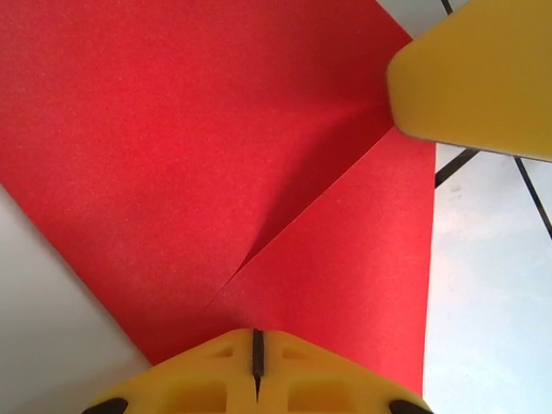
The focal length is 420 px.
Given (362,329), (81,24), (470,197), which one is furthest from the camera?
(470,197)

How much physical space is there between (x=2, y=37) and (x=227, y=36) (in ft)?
0.16

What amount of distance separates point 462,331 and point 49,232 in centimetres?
12.2

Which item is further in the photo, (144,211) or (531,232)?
(531,232)

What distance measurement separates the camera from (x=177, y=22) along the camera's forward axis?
0.314ft

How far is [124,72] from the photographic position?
88 mm

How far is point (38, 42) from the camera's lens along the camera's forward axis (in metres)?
0.08

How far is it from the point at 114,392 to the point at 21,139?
5.0 cm

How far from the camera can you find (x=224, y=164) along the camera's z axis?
0.10 meters

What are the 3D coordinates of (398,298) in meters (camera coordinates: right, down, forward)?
(0.034, 0.025, 0.119)

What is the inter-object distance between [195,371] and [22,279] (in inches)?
1.46

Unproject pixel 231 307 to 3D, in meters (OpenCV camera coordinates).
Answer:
(-0.010, 0.022, 0.094)

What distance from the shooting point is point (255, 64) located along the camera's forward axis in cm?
10.5

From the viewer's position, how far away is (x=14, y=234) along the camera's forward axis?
77mm

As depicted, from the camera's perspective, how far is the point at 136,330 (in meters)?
0.09

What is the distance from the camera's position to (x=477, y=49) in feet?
0.22

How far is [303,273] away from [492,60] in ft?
0.20

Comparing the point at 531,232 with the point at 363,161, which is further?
the point at 531,232

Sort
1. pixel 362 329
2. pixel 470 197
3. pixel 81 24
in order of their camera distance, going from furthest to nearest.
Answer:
pixel 470 197, pixel 362 329, pixel 81 24

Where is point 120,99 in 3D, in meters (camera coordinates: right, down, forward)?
(-0.033, -0.023, 0.087)

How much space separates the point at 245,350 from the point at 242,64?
6.7 cm

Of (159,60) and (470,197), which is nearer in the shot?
(159,60)

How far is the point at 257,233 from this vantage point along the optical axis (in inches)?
3.90
